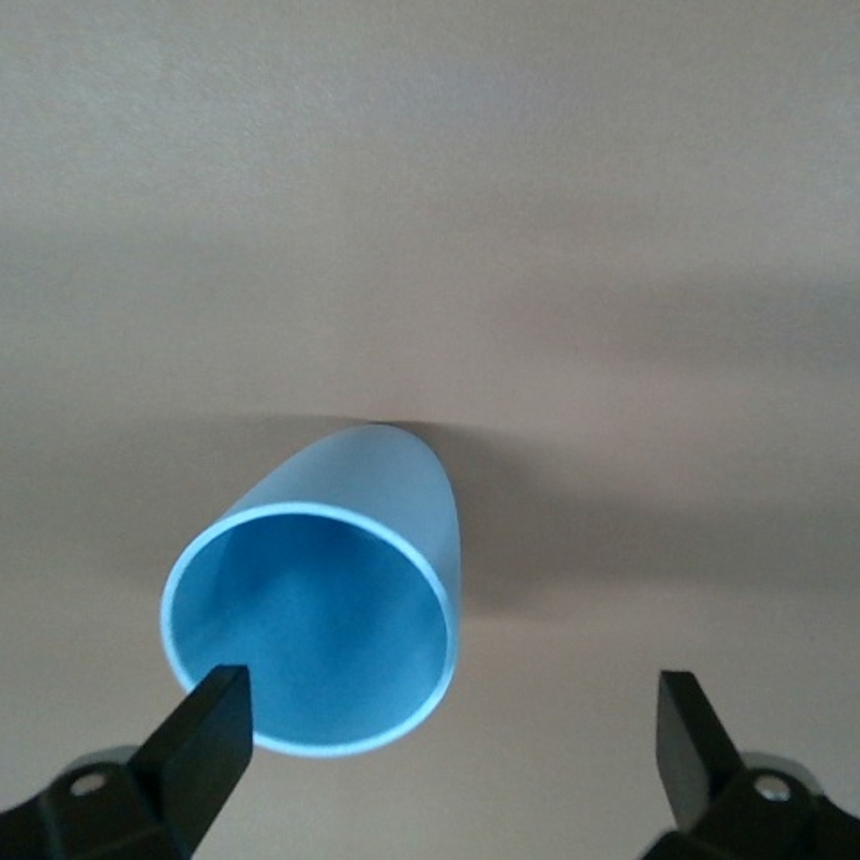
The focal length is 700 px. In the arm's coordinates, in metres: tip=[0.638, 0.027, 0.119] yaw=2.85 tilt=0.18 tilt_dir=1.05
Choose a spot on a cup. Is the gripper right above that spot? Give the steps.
Cup: at (314, 601)
Where the gripper would land: (489, 491)
Offset right in the picture: about -0.062 m
Offset up in the picture: about -0.026 m
Picture right, in the arm's axes = (cos(yaw), sin(yaw)) = (cos(2.85), sin(2.85)) = (-0.958, 0.287)
Picture up, in the arm's axes = (-sin(yaw), cos(yaw)) = (-0.287, -0.958)
Move = offset right * picture right + offset up * picture up = -0.062 * (-0.958, 0.287) + (-0.026) * (-0.287, -0.958) = (0.067, 0.007) m
Target = tip + move = (0.638, 0.027) + (0.067, 0.007) = (0.705, 0.034) m
Distance to move = sqrt(0.067^2 + 0.007^2) = 0.067 m
Lined up (within 0.02 m)? 0.067 >= 0.02, so no
